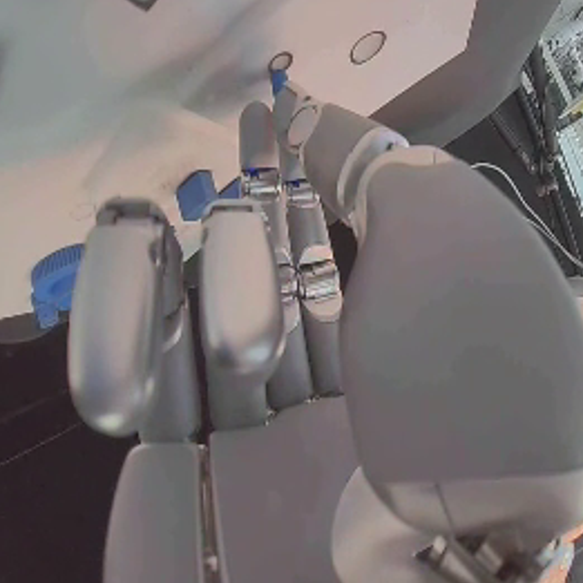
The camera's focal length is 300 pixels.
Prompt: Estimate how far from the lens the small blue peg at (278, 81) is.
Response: 0.118 m.

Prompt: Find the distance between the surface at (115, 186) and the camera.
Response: 0.145 m.

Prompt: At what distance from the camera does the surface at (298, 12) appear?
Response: 0.097 m.

